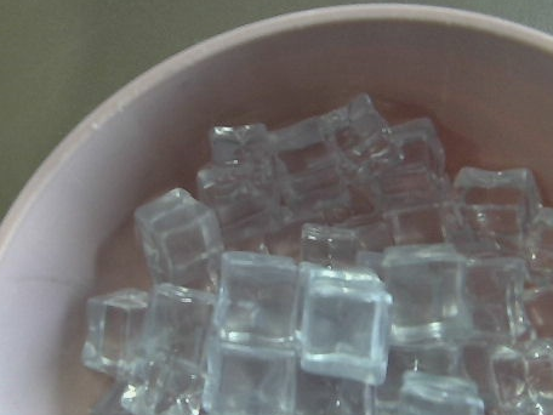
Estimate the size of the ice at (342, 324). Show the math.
True span ≈ 2.8 cm
Endpoints: (339, 377), (346, 270)
Apparent span = √((346 − 339)² + (377 − 270)²) = 107 px
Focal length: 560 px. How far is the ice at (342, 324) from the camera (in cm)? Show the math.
Depth = focal length × true span / apparent span = 560 × 2.8 / 107 = 14.7 cm
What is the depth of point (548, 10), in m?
0.22
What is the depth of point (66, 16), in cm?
22.2
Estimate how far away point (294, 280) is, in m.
0.16
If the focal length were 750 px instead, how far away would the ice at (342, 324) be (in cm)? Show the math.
Depth = focal length × true span / apparent span = 750 × 2.8 / 107 = 19.6 cm
